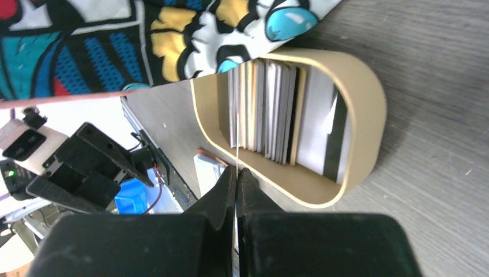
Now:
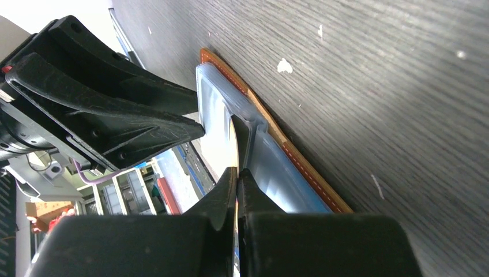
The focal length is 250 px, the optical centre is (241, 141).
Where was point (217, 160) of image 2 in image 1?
hidden
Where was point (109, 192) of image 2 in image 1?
hidden
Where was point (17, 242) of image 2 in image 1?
out of view
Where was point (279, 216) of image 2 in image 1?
on the gripper
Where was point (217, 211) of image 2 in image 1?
on the gripper
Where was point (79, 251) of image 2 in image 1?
on the gripper
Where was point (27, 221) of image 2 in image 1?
out of view
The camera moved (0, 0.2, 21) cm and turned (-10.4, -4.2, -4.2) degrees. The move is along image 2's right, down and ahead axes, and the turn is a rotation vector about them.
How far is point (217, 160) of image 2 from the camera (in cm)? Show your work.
In image 1: hidden, so can't triangulate
Depth by eye ≈ 21.0 cm
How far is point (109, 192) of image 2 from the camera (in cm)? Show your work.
In image 1: hidden, so can't triangulate
Depth by eye ≈ 422.9 cm
